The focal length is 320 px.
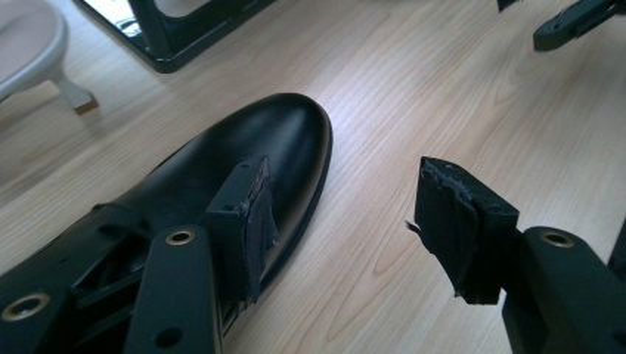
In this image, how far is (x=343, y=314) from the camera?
197 mm

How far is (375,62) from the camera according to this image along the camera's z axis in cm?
28.1

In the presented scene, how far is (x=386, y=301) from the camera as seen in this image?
203mm

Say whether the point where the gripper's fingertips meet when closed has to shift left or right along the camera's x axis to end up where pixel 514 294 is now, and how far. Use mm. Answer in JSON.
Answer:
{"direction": "right", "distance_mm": 35}

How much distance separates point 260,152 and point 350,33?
17.8 cm

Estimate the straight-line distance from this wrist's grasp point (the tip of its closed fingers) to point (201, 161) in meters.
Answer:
0.083

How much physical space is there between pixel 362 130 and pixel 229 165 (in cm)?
12.4

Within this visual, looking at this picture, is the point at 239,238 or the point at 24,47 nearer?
the point at 239,238

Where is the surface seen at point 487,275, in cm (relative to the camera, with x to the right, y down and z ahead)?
(4.1, 2.3, 7.5)

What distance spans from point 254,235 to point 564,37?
23.7 centimetres

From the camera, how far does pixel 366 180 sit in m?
0.234

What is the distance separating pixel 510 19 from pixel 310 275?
32.5 cm

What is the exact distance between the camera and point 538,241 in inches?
2.59

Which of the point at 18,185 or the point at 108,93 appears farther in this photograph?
the point at 108,93

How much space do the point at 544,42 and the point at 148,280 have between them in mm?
256

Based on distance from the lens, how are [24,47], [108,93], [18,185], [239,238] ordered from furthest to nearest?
[108,93]
[18,185]
[24,47]
[239,238]

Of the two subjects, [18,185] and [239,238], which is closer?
[239,238]

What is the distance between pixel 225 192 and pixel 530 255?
0.069 m

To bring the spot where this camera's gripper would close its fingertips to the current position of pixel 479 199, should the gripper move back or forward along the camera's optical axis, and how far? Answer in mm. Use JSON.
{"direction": "back", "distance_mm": 38}

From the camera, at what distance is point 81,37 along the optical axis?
0.840ft

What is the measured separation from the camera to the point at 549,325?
5.5 centimetres

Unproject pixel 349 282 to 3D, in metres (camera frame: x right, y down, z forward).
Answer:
(0.023, 0.067, 0.205)

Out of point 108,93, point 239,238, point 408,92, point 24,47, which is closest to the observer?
point 239,238

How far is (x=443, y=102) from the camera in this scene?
10.70 inches

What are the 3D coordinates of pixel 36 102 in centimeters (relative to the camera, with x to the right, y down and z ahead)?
(-20.0, -5.4, 22.9)

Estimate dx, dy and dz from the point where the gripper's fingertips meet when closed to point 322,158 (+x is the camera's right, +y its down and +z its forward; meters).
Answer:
(-0.004, -0.014, 0.090)

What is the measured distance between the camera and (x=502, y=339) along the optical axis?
0.663ft
